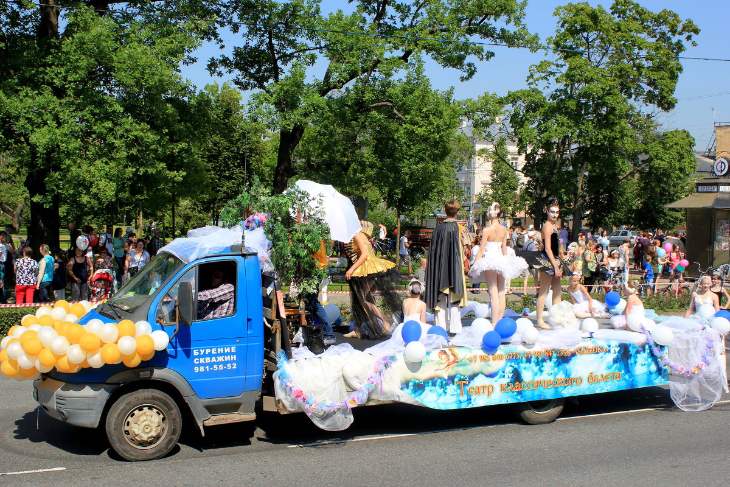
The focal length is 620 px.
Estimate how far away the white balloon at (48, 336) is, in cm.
562.1
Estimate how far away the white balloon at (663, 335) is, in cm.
714.1
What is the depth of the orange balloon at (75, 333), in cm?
554.7
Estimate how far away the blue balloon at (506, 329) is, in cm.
693.8
